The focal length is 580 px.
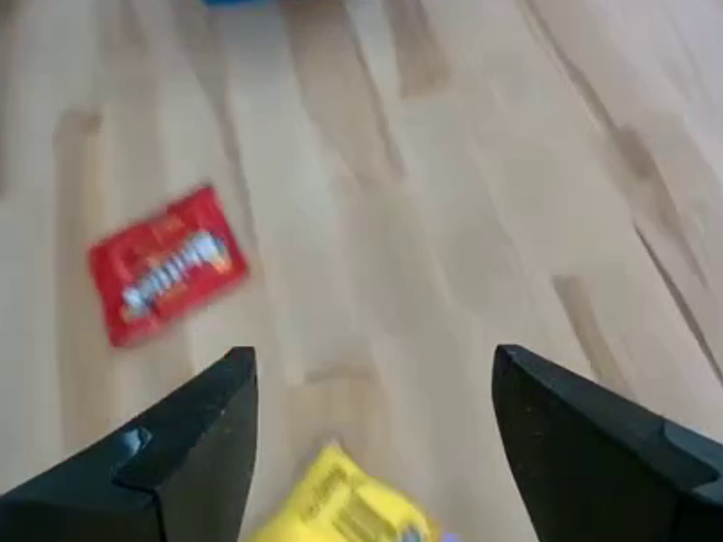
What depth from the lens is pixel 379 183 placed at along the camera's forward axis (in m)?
0.311

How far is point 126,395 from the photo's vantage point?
11.44 inches

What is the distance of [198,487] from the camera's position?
0.066 meters

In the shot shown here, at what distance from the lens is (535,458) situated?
93mm

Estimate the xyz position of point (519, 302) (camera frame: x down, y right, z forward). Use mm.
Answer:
(14, 71, 267)

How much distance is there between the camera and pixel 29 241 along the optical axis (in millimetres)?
350

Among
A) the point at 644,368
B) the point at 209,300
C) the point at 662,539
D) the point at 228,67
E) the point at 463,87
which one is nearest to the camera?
the point at 662,539

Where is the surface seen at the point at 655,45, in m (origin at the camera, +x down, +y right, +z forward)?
(-0.117, 0.152, 0.308)

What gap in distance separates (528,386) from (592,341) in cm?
17.3

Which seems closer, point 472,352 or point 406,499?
point 406,499

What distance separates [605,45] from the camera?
31.5cm

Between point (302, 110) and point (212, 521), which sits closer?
point (212, 521)

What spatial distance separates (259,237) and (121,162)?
11.8cm

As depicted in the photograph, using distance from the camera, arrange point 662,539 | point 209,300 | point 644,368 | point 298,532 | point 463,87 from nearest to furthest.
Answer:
point 662,539
point 298,532
point 644,368
point 209,300
point 463,87

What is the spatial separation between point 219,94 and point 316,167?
9.4 centimetres

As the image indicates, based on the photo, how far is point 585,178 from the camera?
0.937ft

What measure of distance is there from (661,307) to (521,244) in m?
0.065

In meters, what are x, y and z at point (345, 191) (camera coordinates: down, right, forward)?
(-0.043, -0.009, 0.313)

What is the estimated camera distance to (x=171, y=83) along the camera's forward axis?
0.380 metres

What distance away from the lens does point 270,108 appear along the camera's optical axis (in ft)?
1.153

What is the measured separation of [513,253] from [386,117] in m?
0.109

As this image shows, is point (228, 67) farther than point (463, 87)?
Yes

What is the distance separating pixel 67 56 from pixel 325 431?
0.343 meters
